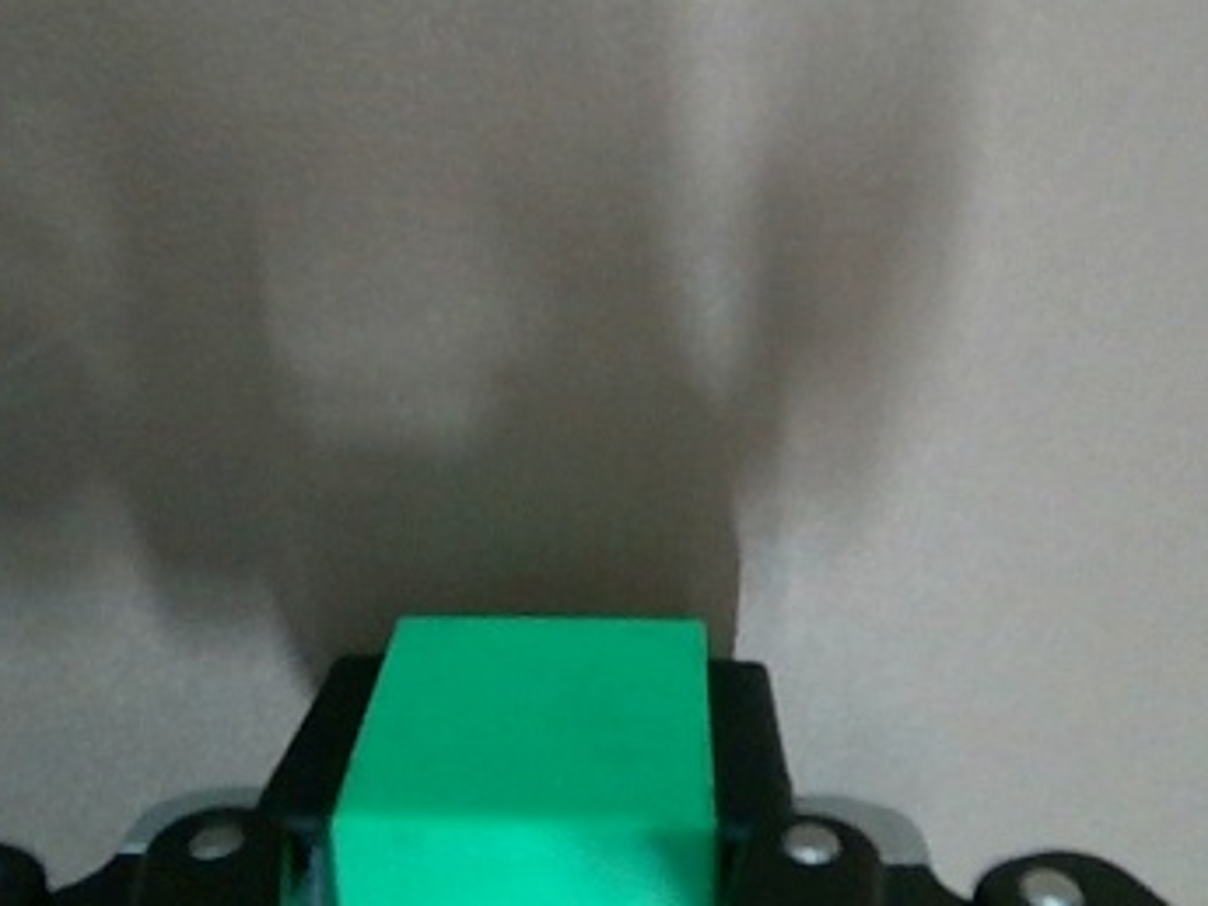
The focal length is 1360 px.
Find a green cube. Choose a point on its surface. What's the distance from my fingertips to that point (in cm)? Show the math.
Where the fingertips would meet: pixel (548, 797), depth ≈ 16.4 cm
Green cube: pixel (526, 820), depth ≈ 11.5 cm
Ahead = object depth - fingertip depth = 11.5 - 16.4 = -4.9 cm
Right of the fingertips ≈ 0.1 cm
Down from the fingertips ≈ -1.7 cm
Total distance = √(ahead² + right² + down²) = √((-4.9)² + 0.1² + (-1.7)²) = 5.2 cm
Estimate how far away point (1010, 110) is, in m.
0.149
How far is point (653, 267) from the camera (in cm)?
15.1
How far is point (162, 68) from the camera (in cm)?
13.9
